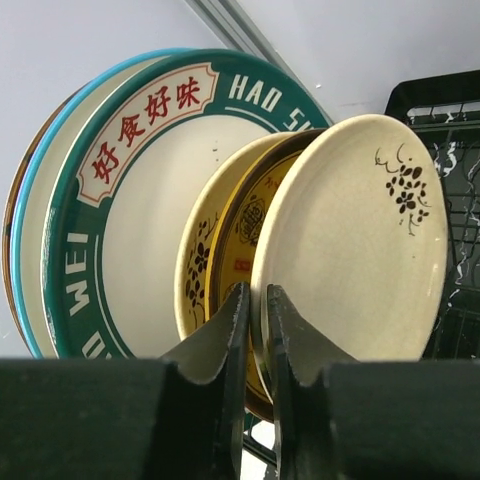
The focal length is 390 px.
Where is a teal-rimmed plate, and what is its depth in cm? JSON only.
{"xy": [142, 160], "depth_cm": 17.1}
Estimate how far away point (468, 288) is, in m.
0.41
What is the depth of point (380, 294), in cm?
21.6
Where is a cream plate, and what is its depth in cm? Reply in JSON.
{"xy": [351, 242], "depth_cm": 19.8}
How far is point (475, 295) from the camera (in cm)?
40.6
